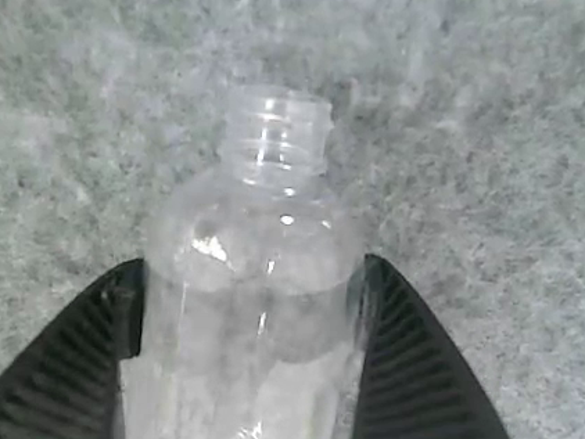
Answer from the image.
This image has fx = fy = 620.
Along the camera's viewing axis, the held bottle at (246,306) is 13cm out.
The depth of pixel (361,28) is 12cm.
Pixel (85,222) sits 13cm from the camera.
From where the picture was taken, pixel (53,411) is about 9cm away.
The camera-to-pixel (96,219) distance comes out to 13cm.
